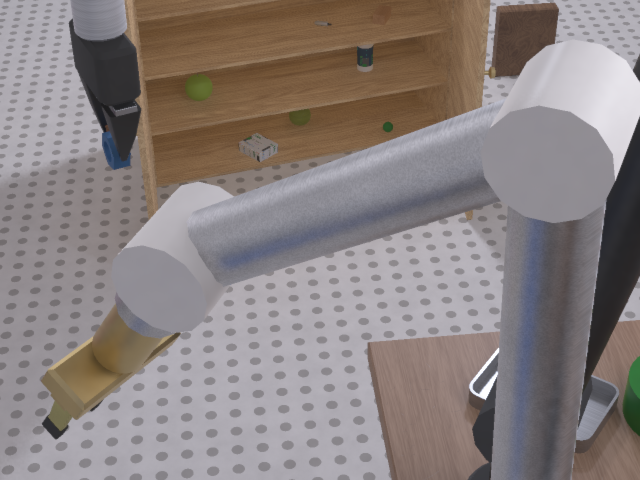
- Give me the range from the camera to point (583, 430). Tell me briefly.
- 1.22 meters from the camera.
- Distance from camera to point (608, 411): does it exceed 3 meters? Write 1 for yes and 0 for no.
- 0
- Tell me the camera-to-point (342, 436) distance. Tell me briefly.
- It's roughly 2.20 meters from the lens.
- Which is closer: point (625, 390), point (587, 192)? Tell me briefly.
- That would be point (587, 192).
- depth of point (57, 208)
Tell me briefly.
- 2.82 meters or so.
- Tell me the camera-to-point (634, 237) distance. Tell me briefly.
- Point (634, 237) sits about 0.85 meters away.
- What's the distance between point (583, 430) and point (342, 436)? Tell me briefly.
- I'd say 1.02 meters.
